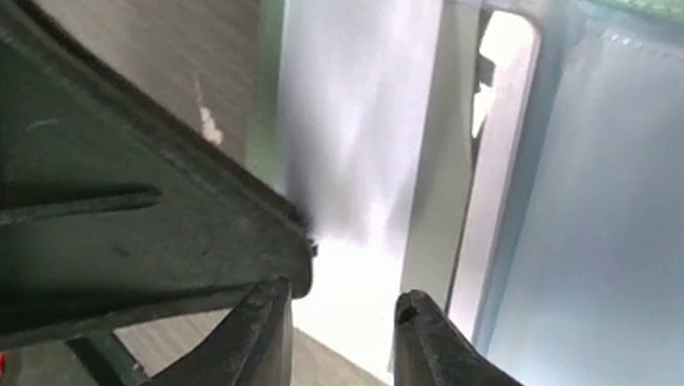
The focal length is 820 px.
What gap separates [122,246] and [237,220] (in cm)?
2.2

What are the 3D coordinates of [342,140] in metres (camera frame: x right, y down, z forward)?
(0.000, -0.011, 0.176)

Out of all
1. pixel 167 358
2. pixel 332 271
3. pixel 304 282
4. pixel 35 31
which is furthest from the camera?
pixel 167 358

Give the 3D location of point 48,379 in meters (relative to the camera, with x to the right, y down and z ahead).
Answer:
(-0.112, 0.071, 0.313)

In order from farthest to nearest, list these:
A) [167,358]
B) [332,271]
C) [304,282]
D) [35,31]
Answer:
[167,358]
[332,271]
[304,282]
[35,31]

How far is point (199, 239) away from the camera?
159 mm

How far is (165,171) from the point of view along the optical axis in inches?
6.08

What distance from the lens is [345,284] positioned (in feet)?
0.611

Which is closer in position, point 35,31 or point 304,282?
point 35,31

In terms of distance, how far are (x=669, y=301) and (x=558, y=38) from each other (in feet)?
0.158

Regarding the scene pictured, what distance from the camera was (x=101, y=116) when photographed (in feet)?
0.488

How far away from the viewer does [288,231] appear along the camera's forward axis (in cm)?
16.3

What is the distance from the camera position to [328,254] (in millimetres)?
188

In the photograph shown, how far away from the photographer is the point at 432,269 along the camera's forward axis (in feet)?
0.552

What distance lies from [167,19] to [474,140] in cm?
11.1

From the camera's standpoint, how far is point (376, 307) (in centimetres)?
18.2

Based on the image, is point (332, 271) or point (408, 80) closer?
point (408, 80)

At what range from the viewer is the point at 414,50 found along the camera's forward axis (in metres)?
0.160

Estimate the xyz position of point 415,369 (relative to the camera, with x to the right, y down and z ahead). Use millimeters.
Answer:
(9, 23, 104)

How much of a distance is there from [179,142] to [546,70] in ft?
0.225

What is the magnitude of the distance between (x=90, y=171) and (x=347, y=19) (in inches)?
2.35

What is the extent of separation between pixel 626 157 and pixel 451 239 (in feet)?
0.133

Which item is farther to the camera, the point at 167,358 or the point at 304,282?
the point at 167,358
